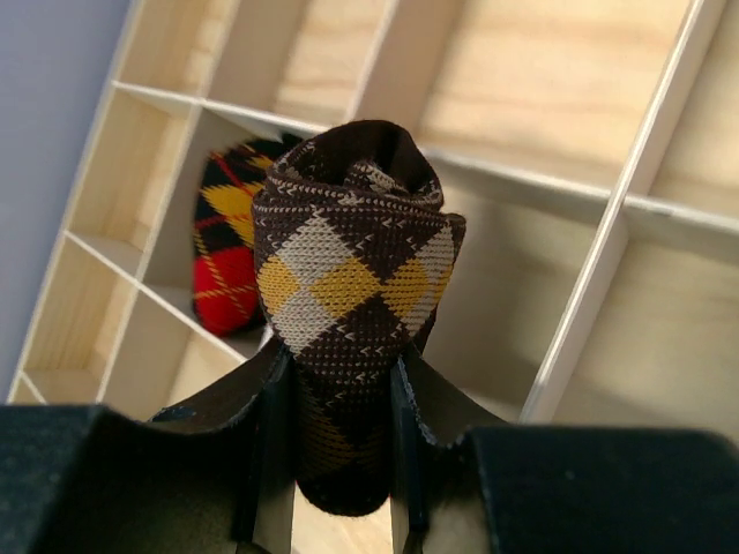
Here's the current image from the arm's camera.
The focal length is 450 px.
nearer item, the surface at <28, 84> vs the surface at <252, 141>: surface at <252, 141>
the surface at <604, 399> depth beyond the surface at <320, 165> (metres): 0.043
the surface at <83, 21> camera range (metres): 0.312
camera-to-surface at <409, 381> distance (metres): 0.096
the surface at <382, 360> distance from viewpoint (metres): 0.108
